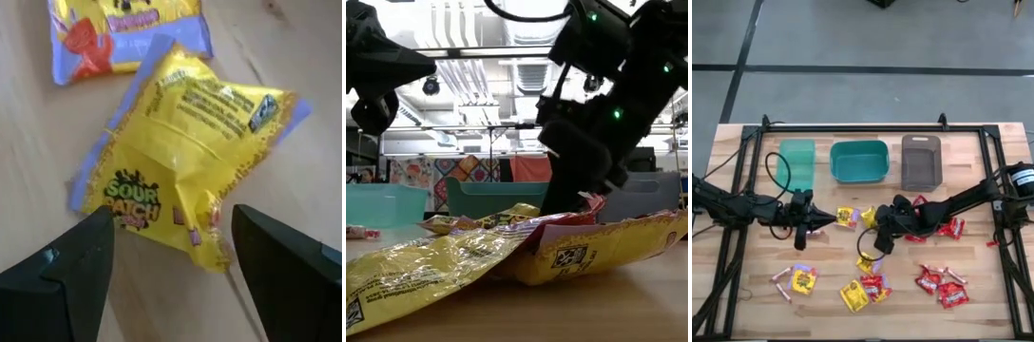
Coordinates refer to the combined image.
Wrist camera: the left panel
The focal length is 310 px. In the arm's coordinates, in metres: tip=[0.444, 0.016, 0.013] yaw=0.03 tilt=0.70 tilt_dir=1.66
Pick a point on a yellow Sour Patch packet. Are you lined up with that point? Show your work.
Yellow Sour Patch packet: at (182, 153)
Going straight down, the gripper lands at: (181, 221)
Offset right in the picture ≈ 0.001 m
Offset up in the picture ≈ 0.019 m
Picture right, in the arm's axes = (cos(yaw), sin(yaw)) = (cos(0.03), sin(0.03)) = (1.000, 0.030)
Picture up, in the arm's axes = (-sin(yaw), cos(yaw)) = (-0.030, 1.000)
Move = offset right · picture right + offset up · picture up = 0.001 · (1.000, 0.030) + 0.019 · (-0.030, 1.000) = (0.000, 0.019) m
Target = tip + move = (0.444, 0.016) + (0.000, 0.019) = (0.444, 0.035) m
Distance to move = √(0.000² + 0.019²) = 0.019 m
Lined up (within 0.02 m)? 0.019 < 0.02, so yes
